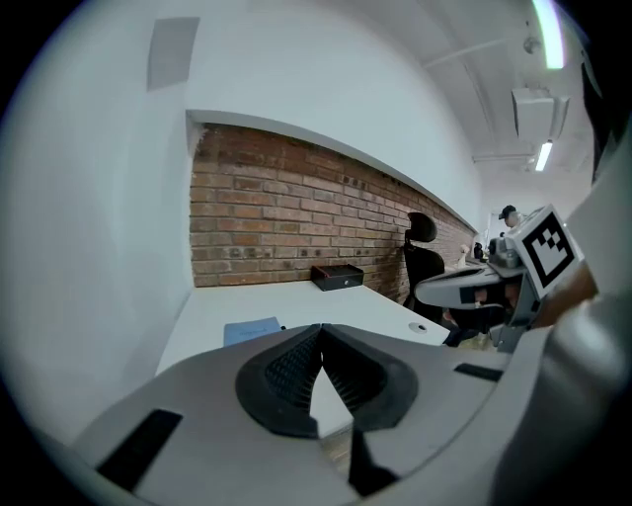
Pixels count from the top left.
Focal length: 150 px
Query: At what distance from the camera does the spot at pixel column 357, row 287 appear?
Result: 0.743 m
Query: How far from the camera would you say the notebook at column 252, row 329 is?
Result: 0.355 m
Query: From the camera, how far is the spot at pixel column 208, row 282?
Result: 0.550 m
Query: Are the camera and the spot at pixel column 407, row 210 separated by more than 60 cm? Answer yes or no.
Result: Yes
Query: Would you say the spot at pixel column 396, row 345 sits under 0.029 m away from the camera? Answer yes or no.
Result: No
